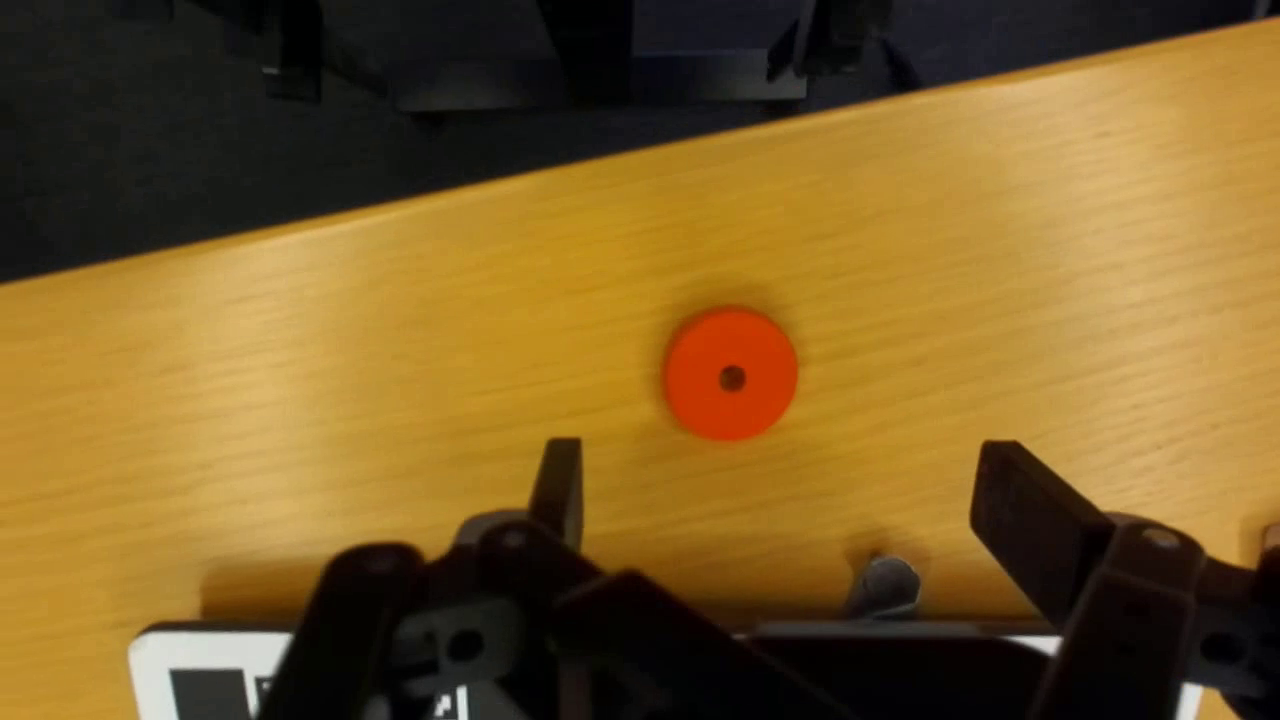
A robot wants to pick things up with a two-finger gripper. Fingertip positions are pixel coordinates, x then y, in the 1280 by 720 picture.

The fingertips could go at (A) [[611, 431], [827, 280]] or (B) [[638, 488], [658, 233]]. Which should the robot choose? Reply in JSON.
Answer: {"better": "A", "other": "slips"}

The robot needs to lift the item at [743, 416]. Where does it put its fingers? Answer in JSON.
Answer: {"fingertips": [[638, 427], [818, 313]]}

